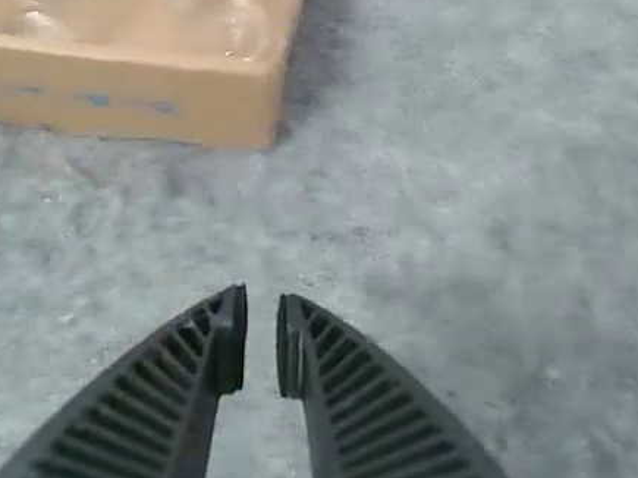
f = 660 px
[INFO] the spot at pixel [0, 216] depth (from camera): 24.5 centimeters
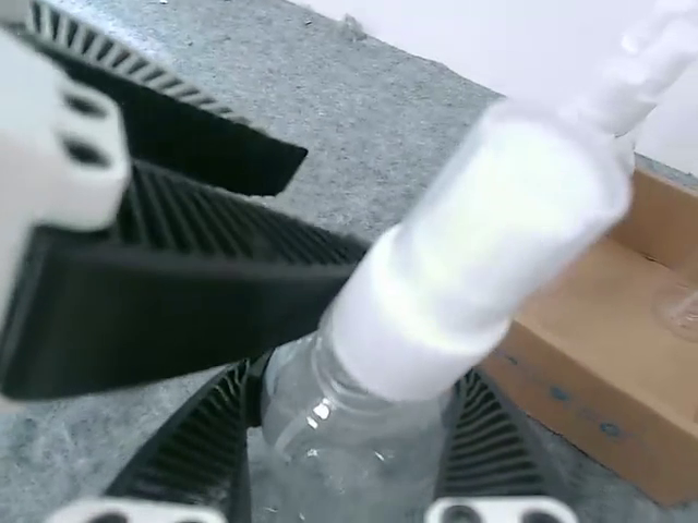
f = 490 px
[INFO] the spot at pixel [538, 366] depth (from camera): 20.9 centimeters
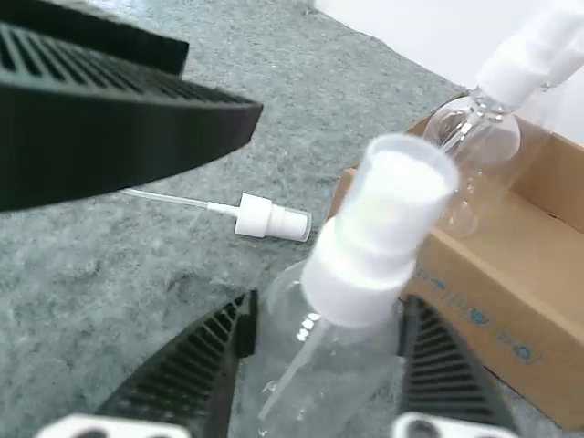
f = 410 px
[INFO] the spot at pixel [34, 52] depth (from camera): 6.3 centimeters
